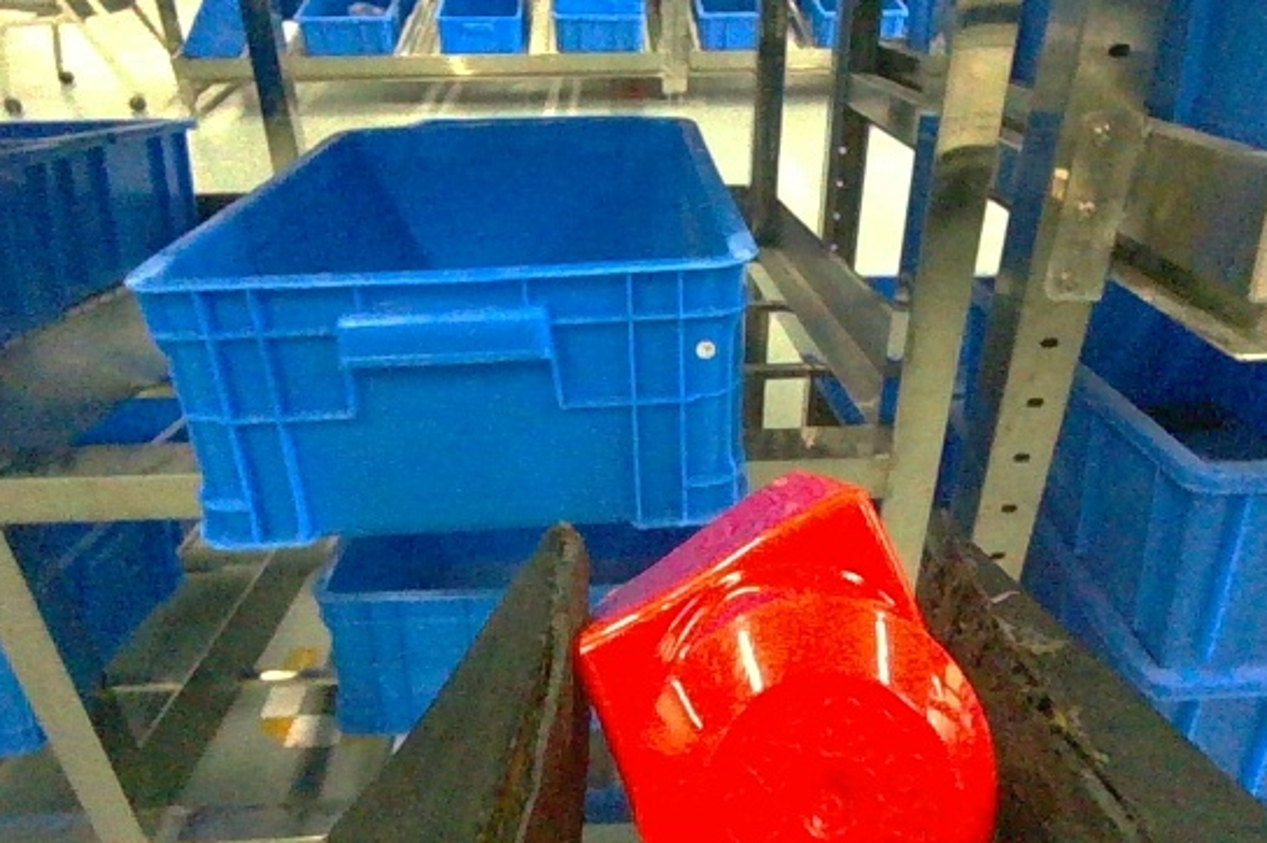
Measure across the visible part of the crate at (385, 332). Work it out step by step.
Physical size ≈ 30.4 cm
Edges: (160, 343), (741, 315)
Size in pixels = √((741 - 160)² + (343 - 315)²) = 582 px
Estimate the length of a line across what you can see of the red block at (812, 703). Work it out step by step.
Physical size ≈ 2.7 cm
Edges: (622, 776), (945, 654)
Size in pixels = √((945 - 622)² + (776 - 654)²) = 345 px
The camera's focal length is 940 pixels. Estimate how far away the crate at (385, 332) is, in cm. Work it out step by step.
Distance from the camera = focal length × physical size / size in pixels = 940 × 30.4 / 582 = 49.1 cm
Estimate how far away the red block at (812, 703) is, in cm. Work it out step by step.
Distance from the camera = focal length × physical size / size in pixels = 940 × 2.7 / 345 = 7.4 cm
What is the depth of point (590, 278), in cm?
47.3
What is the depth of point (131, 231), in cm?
112.2
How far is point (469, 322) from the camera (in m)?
0.470
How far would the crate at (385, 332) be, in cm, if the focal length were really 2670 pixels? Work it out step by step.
Distance from the camera = focal length × physical size / size in pixels = 2670 × 30.4 / 582 = 139.5 cm
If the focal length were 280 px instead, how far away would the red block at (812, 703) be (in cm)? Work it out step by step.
Distance from the camera = focal length × physical size / size in pixels = 280 × 2.7 / 345 = 2.2 cm
